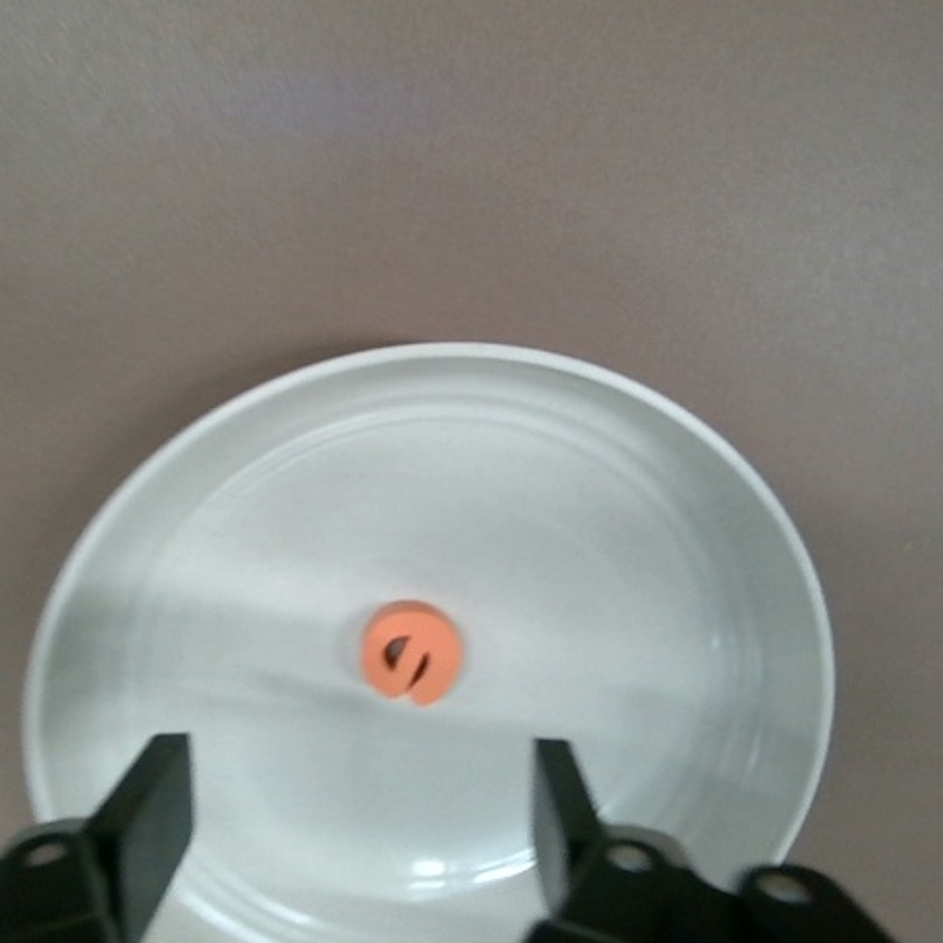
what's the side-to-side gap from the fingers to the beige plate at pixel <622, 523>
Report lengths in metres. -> right by 0.063 m
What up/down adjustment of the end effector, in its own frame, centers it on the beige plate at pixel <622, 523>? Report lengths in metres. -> up by 0.045 m
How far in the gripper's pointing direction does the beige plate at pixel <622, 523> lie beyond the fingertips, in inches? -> 1.8 in
